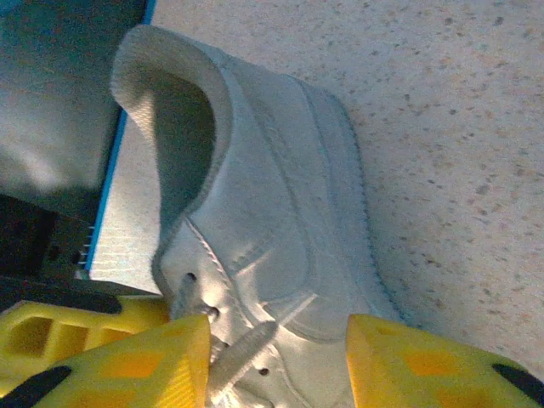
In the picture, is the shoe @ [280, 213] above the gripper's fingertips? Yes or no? yes
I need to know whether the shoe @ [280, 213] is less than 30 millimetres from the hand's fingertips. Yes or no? no
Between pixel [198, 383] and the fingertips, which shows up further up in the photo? the fingertips
